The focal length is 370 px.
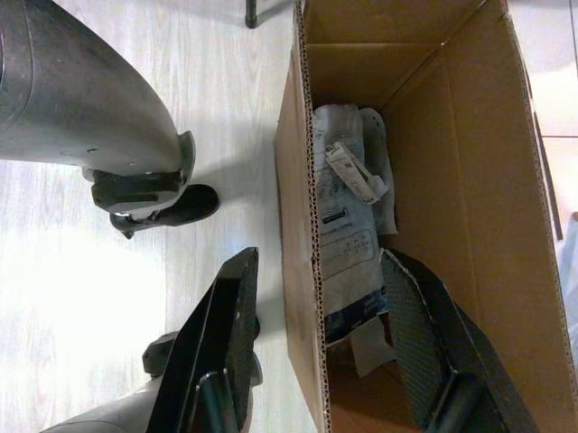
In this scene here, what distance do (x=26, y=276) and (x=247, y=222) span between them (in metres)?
0.37

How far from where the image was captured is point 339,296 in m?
0.49

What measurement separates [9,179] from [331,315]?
57.0cm

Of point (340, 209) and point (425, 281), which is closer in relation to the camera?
point (425, 281)

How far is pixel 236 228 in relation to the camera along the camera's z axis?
631 mm

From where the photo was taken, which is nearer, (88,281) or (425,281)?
(425,281)

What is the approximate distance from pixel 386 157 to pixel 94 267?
1.667 feet

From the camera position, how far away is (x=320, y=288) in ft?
0.85

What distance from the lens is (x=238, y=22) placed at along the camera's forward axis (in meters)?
0.68

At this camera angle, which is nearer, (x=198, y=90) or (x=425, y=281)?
(x=425, y=281)

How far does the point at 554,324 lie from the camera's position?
0.996ft

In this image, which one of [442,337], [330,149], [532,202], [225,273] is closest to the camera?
[442,337]

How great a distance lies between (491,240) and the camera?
362 mm

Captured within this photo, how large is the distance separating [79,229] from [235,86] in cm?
36.2

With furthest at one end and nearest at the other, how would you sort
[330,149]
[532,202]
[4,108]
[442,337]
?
[330,149]
[532,202]
[4,108]
[442,337]

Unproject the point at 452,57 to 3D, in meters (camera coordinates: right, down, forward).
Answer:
(0.180, -0.175, 0.412)

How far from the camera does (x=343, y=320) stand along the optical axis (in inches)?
19.42

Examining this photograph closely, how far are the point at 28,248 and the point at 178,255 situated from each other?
0.24 metres

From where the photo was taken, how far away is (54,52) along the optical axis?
0.534 feet

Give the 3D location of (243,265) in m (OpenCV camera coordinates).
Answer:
(-0.013, 0.014, 0.098)

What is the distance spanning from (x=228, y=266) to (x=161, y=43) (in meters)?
0.68

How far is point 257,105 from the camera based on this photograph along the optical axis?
659 mm

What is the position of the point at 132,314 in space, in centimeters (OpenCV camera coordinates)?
(-26.0, 16.6, 59.9)
